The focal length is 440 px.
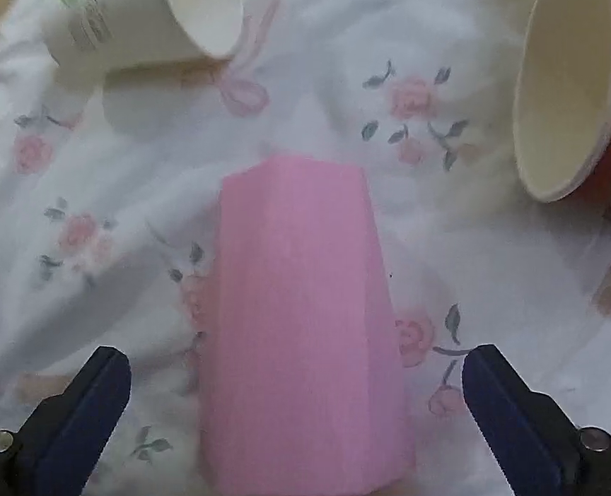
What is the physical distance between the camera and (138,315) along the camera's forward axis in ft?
0.561

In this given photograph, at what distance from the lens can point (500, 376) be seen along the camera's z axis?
0.095 metres

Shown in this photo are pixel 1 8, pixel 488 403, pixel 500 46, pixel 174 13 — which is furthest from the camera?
pixel 1 8

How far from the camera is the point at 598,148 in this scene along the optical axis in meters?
0.091

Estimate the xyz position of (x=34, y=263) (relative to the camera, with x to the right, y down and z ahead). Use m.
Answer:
(-0.128, 0.008, 0.178)

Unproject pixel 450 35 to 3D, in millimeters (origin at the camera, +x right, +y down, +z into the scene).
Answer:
(65, -93, 168)

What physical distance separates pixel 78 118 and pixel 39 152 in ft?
0.092

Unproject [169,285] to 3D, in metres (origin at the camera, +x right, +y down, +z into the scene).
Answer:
(-0.056, 0.015, 0.172)

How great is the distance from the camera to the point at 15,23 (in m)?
0.191

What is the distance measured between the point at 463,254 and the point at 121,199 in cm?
14.4

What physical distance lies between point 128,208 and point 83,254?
0.097 feet

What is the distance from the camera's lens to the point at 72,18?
15.0cm

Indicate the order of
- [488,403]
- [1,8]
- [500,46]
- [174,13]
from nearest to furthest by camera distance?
[488,403] < [174,13] < [500,46] < [1,8]

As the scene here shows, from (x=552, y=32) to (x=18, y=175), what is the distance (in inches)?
10.03

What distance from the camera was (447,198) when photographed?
160 mm

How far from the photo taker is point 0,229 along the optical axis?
182 mm

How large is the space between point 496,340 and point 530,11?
147 mm

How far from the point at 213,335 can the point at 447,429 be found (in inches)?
3.75

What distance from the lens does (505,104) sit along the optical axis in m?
0.161

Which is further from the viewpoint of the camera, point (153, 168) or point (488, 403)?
point (153, 168)

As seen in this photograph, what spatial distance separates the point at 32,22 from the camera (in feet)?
0.620

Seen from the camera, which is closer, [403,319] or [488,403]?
[488,403]
